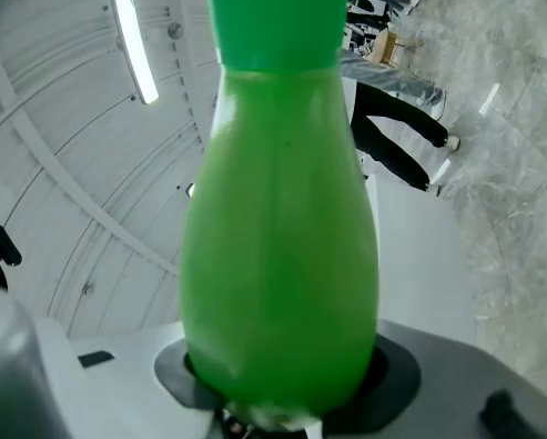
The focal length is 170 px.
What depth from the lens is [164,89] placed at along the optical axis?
165.5cm

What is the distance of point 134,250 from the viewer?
1907mm

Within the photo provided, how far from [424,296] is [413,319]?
113 millimetres

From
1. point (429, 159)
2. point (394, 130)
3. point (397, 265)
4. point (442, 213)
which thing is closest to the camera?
point (397, 265)

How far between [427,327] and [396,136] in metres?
2.266

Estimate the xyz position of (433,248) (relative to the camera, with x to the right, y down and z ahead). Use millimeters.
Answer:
(736, 127, 578)

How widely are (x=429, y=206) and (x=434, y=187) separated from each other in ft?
1.374

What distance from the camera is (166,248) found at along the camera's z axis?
255.3cm

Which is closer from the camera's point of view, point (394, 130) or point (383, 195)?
point (383, 195)

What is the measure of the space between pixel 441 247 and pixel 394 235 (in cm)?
28.7

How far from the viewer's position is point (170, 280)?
2699mm

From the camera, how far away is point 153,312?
2.336 metres

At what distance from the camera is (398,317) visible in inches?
17.27

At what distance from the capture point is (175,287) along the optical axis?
2871mm

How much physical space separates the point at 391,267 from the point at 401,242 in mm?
138

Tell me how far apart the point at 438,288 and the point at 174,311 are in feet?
12.982

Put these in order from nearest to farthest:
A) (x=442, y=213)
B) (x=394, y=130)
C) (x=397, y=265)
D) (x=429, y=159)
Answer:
(x=397, y=265)
(x=442, y=213)
(x=429, y=159)
(x=394, y=130)

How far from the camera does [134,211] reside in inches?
72.37

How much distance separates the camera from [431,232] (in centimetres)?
62.5

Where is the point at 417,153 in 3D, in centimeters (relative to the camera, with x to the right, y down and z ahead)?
(134.5, -64.0, 121.4)

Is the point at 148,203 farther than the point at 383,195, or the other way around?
the point at 148,203

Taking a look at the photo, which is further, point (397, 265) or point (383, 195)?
point (383, 195)

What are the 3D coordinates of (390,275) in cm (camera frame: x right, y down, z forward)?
(43.5, 20.7, 52.6)
